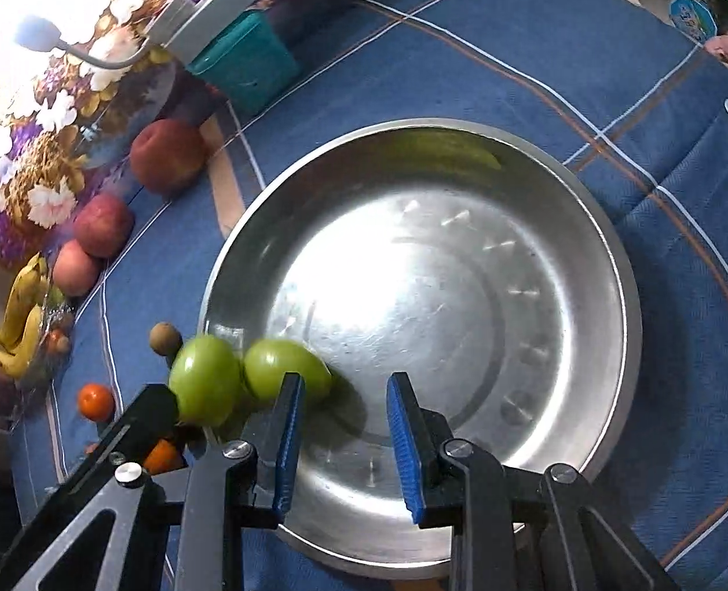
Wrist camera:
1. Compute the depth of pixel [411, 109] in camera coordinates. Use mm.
221 millimetres
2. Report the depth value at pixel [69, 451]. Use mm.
297 millimetres
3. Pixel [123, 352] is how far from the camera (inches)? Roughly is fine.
11 inches
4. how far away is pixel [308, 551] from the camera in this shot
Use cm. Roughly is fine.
13 centimetres
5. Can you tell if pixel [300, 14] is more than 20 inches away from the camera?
no
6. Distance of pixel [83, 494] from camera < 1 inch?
no
